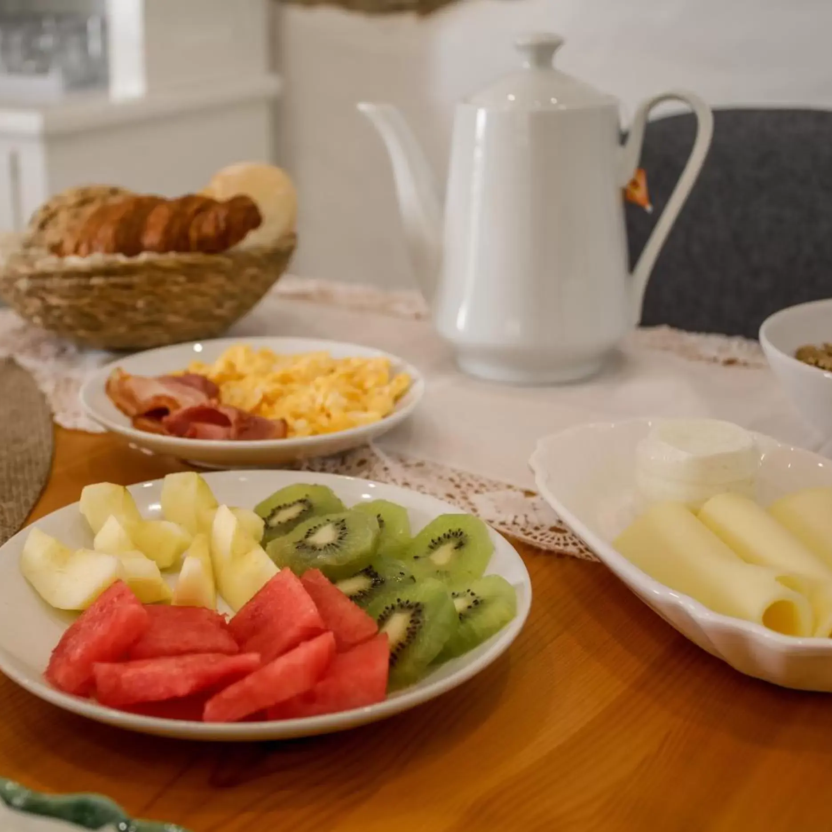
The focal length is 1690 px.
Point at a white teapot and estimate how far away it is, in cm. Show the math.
Location: (532, 220)
Edge pixels: (522, 382), (543, 33)
Span in the image = √((543 − 522)² + (382 − 33)²) = 350 px
Real span ≈ 20.2 cm
Distance = focal length × real span / span in the image = 1690 × 20.2 / 350 = 97.5 cm
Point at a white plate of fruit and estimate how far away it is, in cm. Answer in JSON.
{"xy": [250, 603], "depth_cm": 68.2}
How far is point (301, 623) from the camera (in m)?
0.655
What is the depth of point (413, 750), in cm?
65.3
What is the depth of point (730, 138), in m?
1.349
